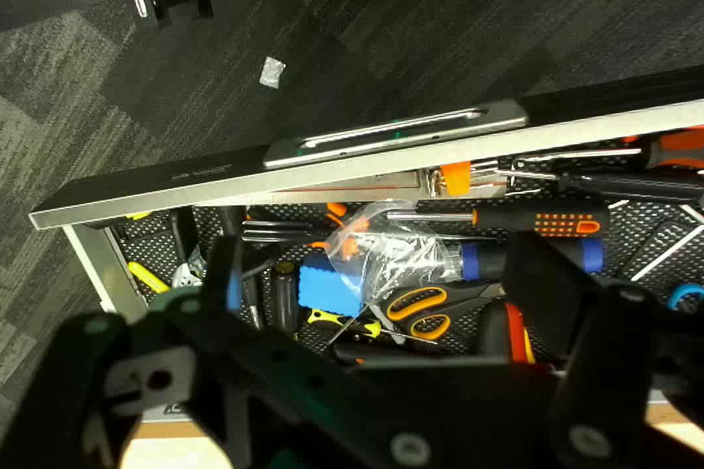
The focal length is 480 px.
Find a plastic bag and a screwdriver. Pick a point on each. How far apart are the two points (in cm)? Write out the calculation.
Plastic bag: pixel (389, 252), depth ~ 46.0 cm
Screwdriver: pixel (555, 218), depth ~ 40.5 cm
Difference across the image ~ 13.3 cm
Depth difference = 46.0 - 40.5 = 5.5 cm
Total distance = sqrt(difference across the image**2 + depth difference**2) = sqrt(13.3**2 + 5.5**2) = 14.4 cm
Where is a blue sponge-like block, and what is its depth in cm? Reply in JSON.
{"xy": [327, 295], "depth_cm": 47.8}
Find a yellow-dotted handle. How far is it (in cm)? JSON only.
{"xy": [140, 271], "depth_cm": 52.5}
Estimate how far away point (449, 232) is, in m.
0.457
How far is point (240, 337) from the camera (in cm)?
9.6
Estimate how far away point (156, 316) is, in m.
0.120
